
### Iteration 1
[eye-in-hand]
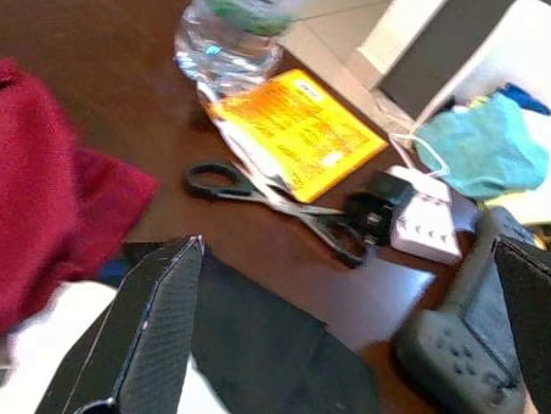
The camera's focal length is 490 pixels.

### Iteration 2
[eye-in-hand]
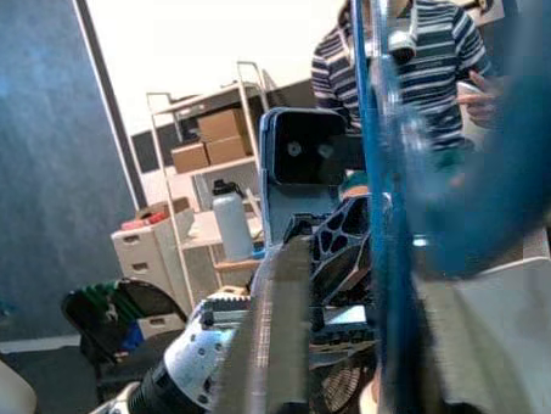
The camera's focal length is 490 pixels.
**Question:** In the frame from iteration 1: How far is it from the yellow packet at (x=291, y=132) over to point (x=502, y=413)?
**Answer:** Approx. 260 millimeters

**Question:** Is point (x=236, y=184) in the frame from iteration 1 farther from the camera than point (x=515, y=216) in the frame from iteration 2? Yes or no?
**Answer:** Yes

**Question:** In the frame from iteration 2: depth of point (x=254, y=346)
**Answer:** Approx. 70 millimeters

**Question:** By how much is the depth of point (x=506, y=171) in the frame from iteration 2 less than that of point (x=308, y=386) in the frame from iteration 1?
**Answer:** 223 millimeters

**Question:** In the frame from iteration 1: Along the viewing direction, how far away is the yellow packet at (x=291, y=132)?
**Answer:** Approx. 418 millimeters

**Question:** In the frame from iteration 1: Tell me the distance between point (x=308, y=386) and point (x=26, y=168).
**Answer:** Approx. 188 millimeters

